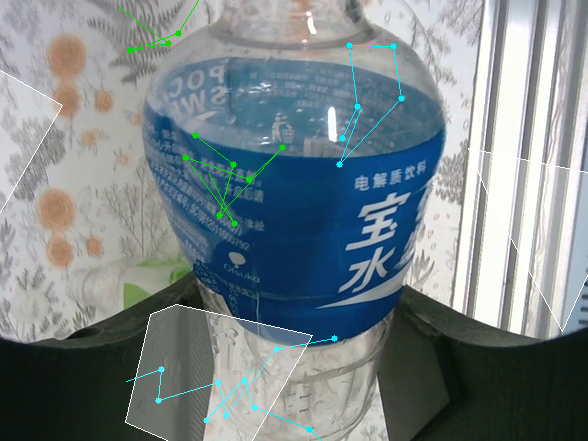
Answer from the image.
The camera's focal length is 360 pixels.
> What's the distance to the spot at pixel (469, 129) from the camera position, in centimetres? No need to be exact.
The scene depth at the spot at pixel (469, 129) is 30 cm.
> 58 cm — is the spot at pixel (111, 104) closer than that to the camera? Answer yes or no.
Yes.
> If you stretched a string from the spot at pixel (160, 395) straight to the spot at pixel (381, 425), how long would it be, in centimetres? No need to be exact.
From the spot at pixel (160, 395) to the spot at pixel (381, 425) it is 31 cm.
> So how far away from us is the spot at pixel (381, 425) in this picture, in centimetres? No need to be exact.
Measured from the camera, the spot at pixel (381, 425) is 32 cm away.
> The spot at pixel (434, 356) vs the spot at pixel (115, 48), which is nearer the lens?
Looking at the spot at pixel (434, 356) and the spot at pixel (115, 48), the camera sits closer to the spot at pixel (434, 356).
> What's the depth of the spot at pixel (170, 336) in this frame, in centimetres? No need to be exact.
The range from the camera to the spot at pixel (170, 336) is 9 cm.
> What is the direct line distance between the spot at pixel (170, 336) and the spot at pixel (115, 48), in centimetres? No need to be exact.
distance from the spot at pixel (170, 336) to the spot at pixel (115, 48) is roughly 34 cm
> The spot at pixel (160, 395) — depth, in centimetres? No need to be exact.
As far as I can tell, the spot at pixel (160, 395) is 8 cm from the camera.
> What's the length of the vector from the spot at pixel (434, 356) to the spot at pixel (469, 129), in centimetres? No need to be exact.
The spot at pixel (434, 356) and the spot at pixel (469, 129) sit about 28 cm from each other.
